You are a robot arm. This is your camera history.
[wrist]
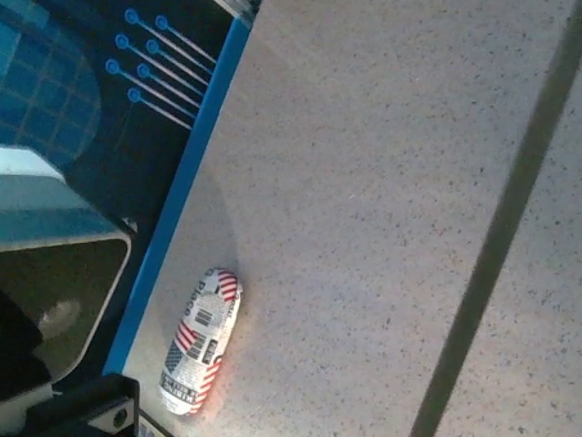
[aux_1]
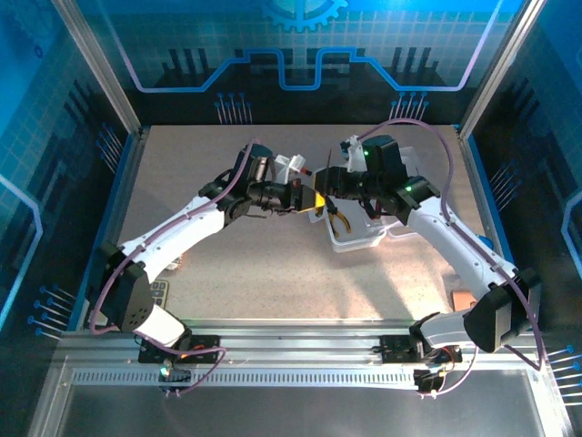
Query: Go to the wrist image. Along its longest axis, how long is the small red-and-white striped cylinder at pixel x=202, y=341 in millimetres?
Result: 162 millimeters.
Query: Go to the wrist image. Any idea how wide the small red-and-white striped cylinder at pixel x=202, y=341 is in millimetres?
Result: 57 millimeters.
